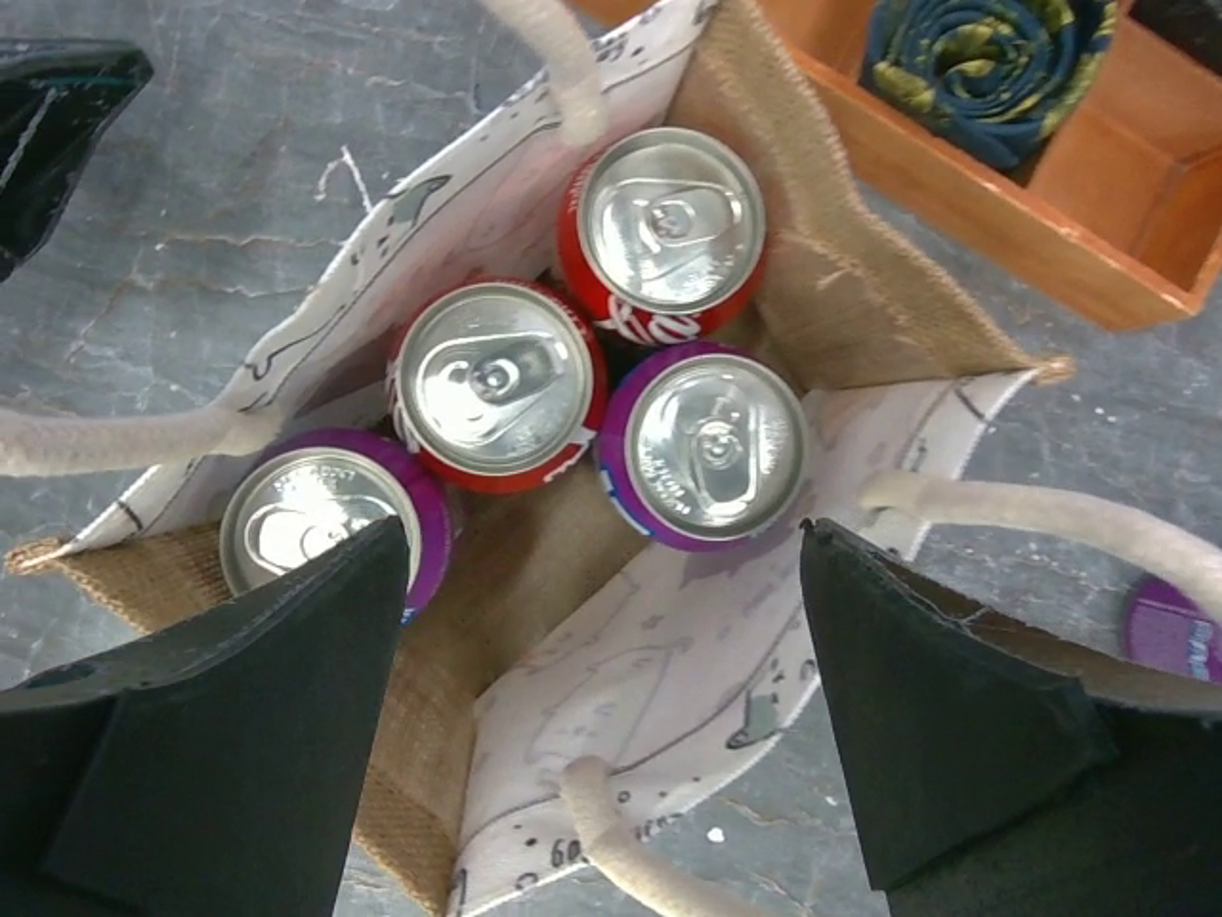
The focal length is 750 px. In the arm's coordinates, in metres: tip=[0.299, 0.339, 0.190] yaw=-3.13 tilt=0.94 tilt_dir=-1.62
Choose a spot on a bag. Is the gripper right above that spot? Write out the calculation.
Bag: at (569, 640)
Going straight down, the gripper lands at: (568, 518)
Gap right in the image ≈ -0.001 m
Gap up in the image ≈ -0.049 m
Image right, in the arm's axes = (cos(yaw), sin(yaw)) = (cos(-3.13), sin(-3.13)) = (-1.000, -0.012)
Image up, in the arm's axes = (-sin(yaw), cos(yaw)) = (0.012, -1.000)
Move = gap right × image right + gap up × image up = -0.001 × (-1.000, -0.012) + (-0.049) × (0.012, -1.000) = (0.000, 0.049) m
Goal = tip + move = (0.299, 0.339) + (0.000, 0.049) = (0.299, 0.388) m
Distance to move = √(0.000² + 0.049²) = 0.049 m
Lined up (within 0.02 m)? 0.049 ≥ 0.02, so no
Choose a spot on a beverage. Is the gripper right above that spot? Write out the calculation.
Beverage: at (659, 243)
Going straight down, the gripper lands at: (568, 518)
Gap right in the image ≈ 0.021 m
Gap up in the image ≈ 0.082 m
Image right, in the arm's axes = (cos(yaw), sin(yaw)) = (cos(-3.13), sin(-3.13)) = (-1.000, -0.012)
Image up, in the arm's axes = (-sin(yaw), cos(yaw)) = (0.012, -1.000)
Move = gap right × image right + gap up × image up = 0.021 × (-1.000, -0.012) + 0.082 × (0.012, -1.000) = (-0.020, -0.082) m
Goal = tip + move = (0.299, 0.339) + (-0.020, -0.082) = (0.279, 0.257) m
Distance to move = √((-0.020)² + (-0.082)²) = 0.084 m
Lined up (within 0.02 m)? 0.084 ≥ 0.02, so no
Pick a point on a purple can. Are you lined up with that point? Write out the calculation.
Purple can: at (329, 482)
Going straight down, the gripper lands at: (568, 518)
Gap right in the image ≈ -0.070 m
Gap up in the image ≈ 0.014 m
Image right, in the arm's axes = (cos(yaw), sin(yaw)) = (cos(-3.13), sin(-3.13)) = (-1.000, -0.012)
Image up, in the arm's axes = (-sin(yaw), cos(yaw)) = (0.012, -1.000)
Move = gap right × image right + gap up × image up = -0.070 × (-1.000, -0.012) + 0.014 × (0.012, -1.000) = (0.070, -0.013) m
Goal = tip + move = (0.299, 0.339) + (0.070, -0.013) = (0.369, 0.326) m
Distance to move = √(0.070² + (-0.013)²) = 0.071 m
Lined up (within 0.02 m)? 0.071 ≥ 0.02, so no
